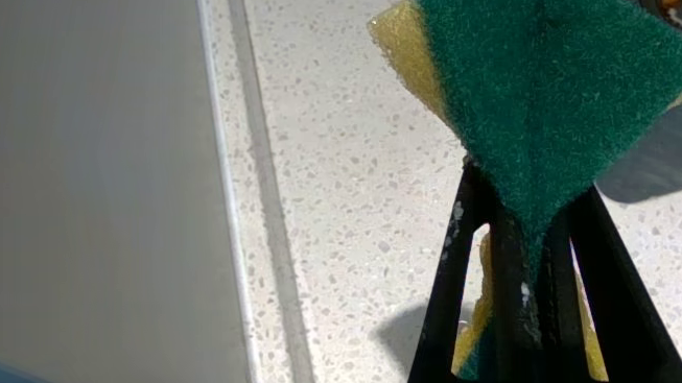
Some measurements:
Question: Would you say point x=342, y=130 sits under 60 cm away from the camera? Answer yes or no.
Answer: Yes

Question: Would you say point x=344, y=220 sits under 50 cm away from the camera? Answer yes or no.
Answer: Yes

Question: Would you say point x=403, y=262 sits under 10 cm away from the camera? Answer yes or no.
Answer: No

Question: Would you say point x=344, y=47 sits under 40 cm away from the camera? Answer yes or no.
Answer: Yes

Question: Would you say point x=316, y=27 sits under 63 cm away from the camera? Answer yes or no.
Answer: Yes

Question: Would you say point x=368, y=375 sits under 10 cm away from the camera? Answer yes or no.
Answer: No

